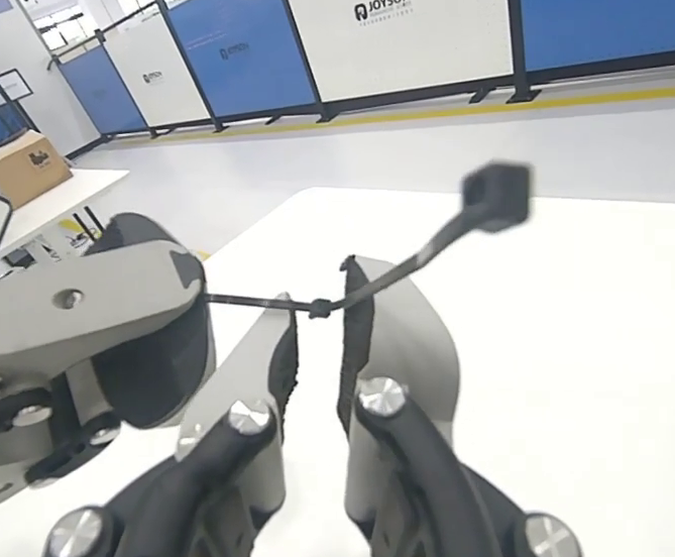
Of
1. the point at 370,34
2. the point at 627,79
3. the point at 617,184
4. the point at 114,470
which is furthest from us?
the point at 370,34

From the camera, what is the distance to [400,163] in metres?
2.185

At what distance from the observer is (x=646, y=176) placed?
155.0 centimetres

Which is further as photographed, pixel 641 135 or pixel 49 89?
pixel 49 89

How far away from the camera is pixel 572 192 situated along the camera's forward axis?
1.610m

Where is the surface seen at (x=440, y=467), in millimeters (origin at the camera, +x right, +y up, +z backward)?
(18, -32, -76)

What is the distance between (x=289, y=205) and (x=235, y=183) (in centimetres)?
200.5

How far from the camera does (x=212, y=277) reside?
59.3 centimetres

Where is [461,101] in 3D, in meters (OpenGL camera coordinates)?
(0.681, 0.949, -2.539)

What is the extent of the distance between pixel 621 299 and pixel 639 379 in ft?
0.259

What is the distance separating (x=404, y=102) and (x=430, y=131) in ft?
1.748

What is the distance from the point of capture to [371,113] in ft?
9.295

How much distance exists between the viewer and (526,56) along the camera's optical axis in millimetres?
2242

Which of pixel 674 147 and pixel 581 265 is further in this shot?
pixel 674 147

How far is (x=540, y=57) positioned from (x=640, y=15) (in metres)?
0.388

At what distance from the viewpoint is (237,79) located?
326.9 cm

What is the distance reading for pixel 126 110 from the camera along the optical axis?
4.089 metres
